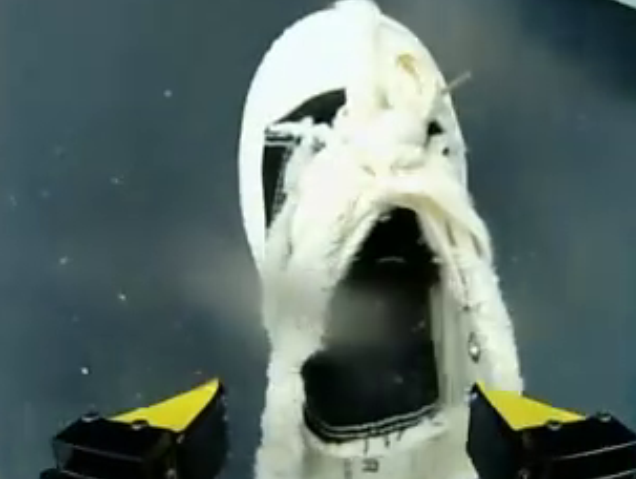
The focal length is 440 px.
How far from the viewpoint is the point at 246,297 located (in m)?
0.203

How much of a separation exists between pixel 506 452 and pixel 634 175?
26.8 cm

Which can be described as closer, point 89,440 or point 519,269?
point 89,440

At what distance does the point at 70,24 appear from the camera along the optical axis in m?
0.180

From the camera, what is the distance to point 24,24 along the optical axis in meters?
0.175

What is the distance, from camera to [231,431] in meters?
0.203

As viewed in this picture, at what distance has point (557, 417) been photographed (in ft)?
0.256

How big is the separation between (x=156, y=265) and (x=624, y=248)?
0.289 meters

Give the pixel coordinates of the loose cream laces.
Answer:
(372, 137)

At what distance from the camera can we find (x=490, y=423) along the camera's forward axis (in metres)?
0.091

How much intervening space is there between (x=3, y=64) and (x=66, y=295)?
12.4cm

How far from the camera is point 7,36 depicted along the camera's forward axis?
0.568ft

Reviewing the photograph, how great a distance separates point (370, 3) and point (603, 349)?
10.40 inches

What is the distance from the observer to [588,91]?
0.795 feet

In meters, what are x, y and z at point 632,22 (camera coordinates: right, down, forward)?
(0.243, -0.172, 0.253)

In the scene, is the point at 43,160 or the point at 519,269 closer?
the point at 43,160

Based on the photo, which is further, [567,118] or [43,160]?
[567,118]

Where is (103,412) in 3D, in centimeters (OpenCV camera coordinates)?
(-10.7, 8.5, 19.0)
